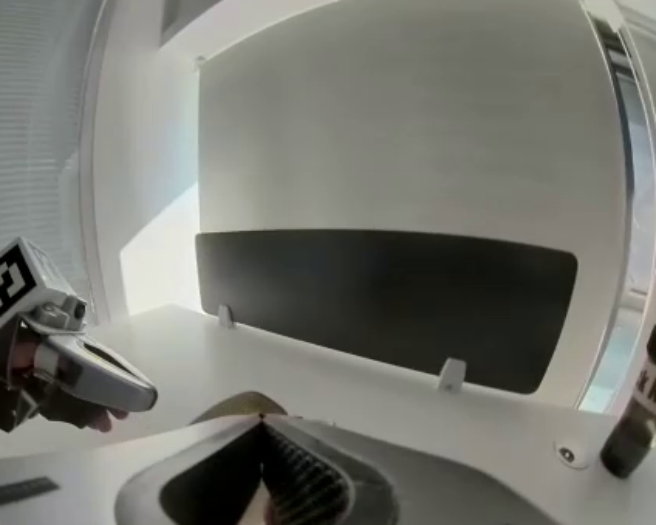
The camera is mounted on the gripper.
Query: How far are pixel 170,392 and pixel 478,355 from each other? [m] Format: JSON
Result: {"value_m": 0.519}
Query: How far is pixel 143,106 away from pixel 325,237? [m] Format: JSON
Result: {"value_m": 0.817}
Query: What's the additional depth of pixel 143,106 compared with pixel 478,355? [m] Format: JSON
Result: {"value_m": 0.232}
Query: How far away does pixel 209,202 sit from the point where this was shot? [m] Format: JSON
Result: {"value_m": 0.775}
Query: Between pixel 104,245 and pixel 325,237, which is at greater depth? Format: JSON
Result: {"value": "pixel 104,245"}
